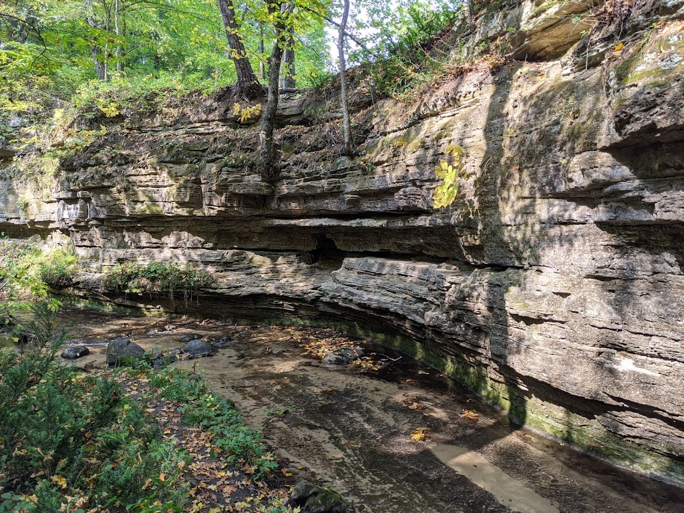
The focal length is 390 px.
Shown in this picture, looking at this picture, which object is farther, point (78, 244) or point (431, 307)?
point (78, 244)

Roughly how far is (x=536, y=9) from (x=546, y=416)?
6732 millimetres

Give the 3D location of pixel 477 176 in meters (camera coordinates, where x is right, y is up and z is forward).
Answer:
(2.47, 1.46, 7.12)

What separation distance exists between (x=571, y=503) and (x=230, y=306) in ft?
34.3

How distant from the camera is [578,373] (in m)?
5.32

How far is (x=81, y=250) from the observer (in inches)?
614

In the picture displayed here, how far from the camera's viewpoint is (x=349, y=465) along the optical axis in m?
5.06

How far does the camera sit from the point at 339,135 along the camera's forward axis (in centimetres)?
1117

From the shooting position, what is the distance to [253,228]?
12.9m

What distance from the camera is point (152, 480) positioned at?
337 cm

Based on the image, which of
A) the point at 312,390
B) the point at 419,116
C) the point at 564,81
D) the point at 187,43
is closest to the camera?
the point at 564,81

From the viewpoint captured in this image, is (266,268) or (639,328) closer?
(639,328)

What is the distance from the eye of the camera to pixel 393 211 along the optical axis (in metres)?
9.29

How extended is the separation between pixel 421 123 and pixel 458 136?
61.2 inches

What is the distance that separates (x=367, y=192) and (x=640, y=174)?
18.9ft

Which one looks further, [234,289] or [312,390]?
[234,289]

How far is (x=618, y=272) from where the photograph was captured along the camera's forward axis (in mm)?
5137

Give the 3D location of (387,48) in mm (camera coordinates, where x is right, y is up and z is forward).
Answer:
(1273, 5874, 11055)

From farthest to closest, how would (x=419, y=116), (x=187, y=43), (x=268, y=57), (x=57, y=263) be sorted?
1. (x=187, y=43)
2. (x=57, y=263)
3. (x=268, y=57)
4. (x=419, y=116)

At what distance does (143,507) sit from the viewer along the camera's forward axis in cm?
301

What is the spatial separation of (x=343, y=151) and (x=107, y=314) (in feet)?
32.4

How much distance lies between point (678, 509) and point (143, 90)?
18.4 meters

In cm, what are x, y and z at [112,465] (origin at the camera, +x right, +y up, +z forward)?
(-213, -194, 363)
